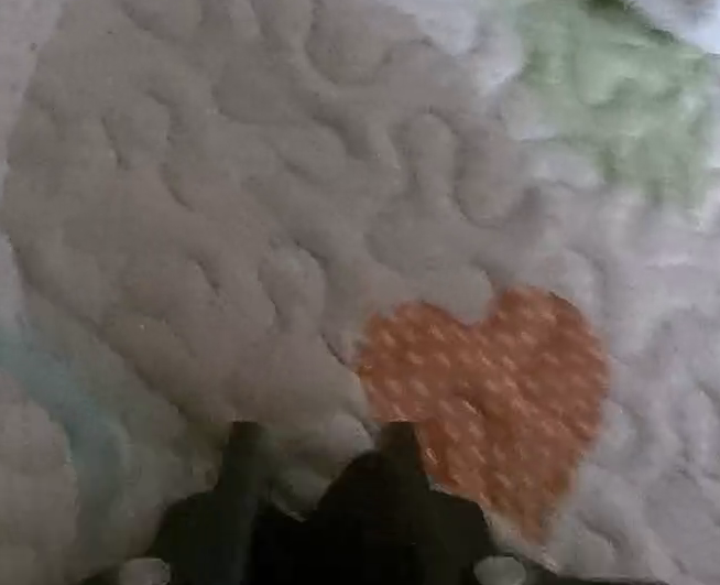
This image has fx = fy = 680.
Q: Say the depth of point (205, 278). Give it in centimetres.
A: 13.0
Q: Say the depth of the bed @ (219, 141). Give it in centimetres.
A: 13.4
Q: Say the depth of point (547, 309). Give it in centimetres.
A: 14.7
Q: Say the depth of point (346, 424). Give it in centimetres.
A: 13.2
